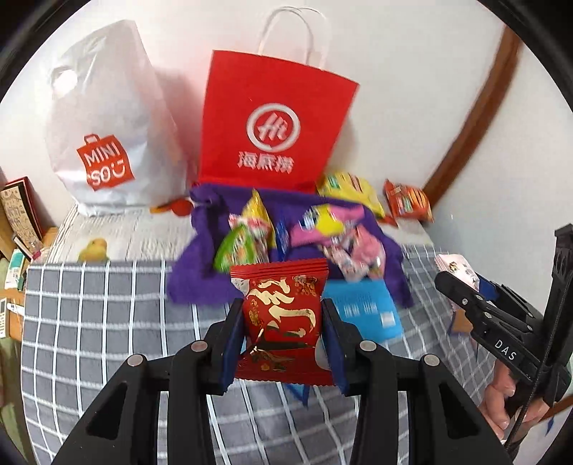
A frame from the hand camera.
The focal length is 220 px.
Q1. Tell me the distance from the viewpoint to the surface at (453, 324).
[1] 186 millimetres
[2] 104 millimetres
[3] 334 millimetres
A1. 3

Q2. distance from camera to the surface at (288, 181)?
[1] 396 millimetres
[2] 210 millimetres
A2. 1

Q3. What's the depth to the surface at (461, 197)?
[1] 324 millimetres
[2] 512 millimetres
A3. 2

Q4. Tell me how far it is between the surface at (245, 233) and the surface at (461, 197).
[1] 667 millimetres
[2] 164 millimetres
[3] 331 millimetres
A4. 1

Q5. Tell me whether the surface at (369, 301) is closer to the camera than the surface at (176, 121).
[1] No
[2] Yes
A5. 2

Q6. So how far away from us is the surface at (245, 233) in this picture?
[1] 286 millimetres
[2] 150 millimetres
A6. 1

Q7. Checking: how far is the surface at (369, 301) from the surface at (410, 333)?
[1] 139 millimetres
[2] 297 millimetres
A7. 1

Q8. What's the camera's distance to the surface at (410, 333)?
[1] 305 millimetres
[2] 78 millimetres
[3] 154 millimetres
A8. 1

